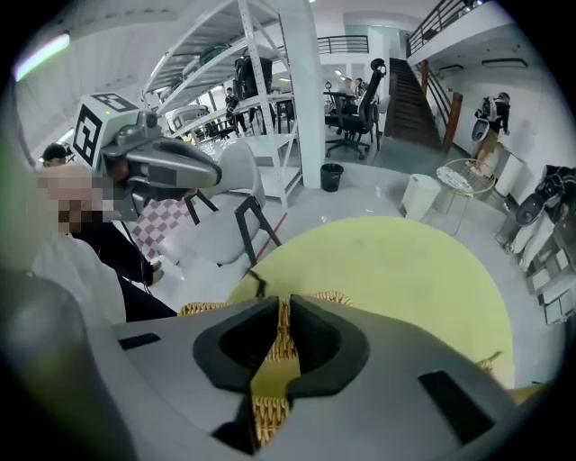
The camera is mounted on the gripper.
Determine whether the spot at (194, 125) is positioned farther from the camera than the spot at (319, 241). Yep.
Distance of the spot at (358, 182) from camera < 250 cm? Yep.
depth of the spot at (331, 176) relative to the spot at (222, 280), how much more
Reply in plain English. My estimate is 36.4 cm.
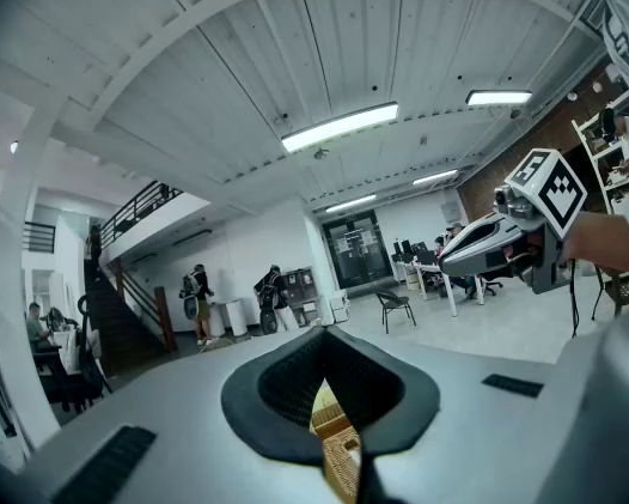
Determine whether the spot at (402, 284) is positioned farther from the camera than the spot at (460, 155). Yep.
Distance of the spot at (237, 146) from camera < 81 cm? Nope.
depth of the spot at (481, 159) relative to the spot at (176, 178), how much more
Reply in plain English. My estimate is 162.3 cm.
